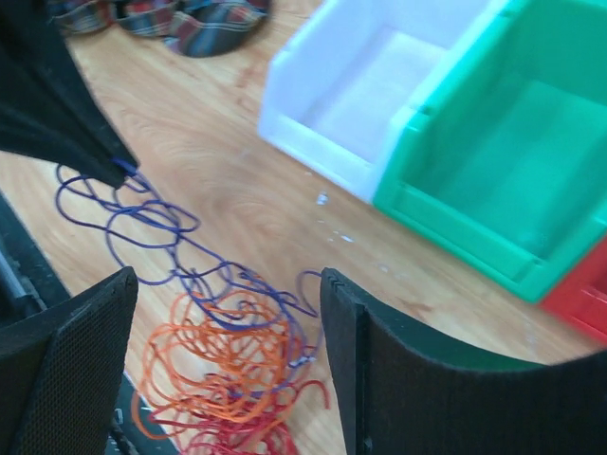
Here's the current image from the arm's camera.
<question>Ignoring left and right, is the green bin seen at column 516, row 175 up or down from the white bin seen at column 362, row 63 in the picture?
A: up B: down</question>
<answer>B</answer>
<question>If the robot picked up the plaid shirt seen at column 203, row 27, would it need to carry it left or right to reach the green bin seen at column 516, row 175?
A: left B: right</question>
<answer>B</answer>
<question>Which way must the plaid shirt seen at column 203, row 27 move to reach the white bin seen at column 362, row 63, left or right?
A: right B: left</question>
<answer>A</answer>
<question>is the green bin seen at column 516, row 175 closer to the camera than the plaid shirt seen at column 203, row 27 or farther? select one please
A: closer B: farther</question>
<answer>A</answer>
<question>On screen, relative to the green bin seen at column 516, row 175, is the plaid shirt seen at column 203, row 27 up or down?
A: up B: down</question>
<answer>A</answer>
